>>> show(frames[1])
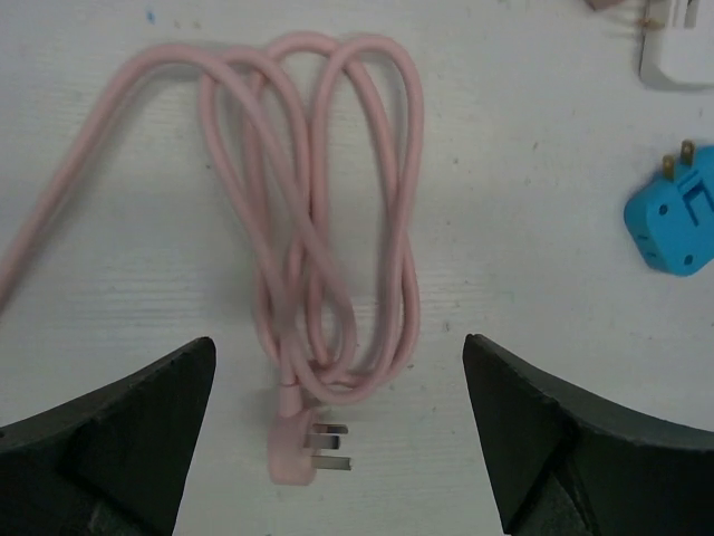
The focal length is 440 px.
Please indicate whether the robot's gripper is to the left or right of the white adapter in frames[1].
Left.
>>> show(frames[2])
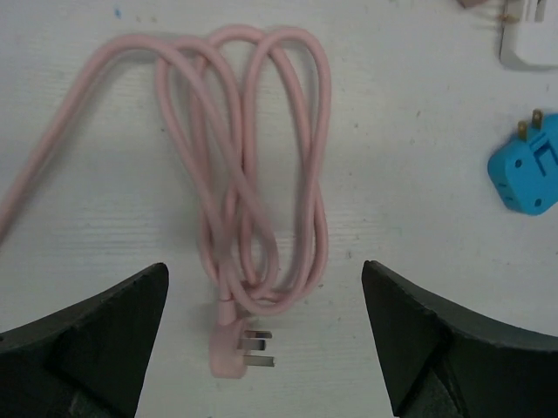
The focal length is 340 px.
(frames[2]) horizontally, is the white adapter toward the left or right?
Right.
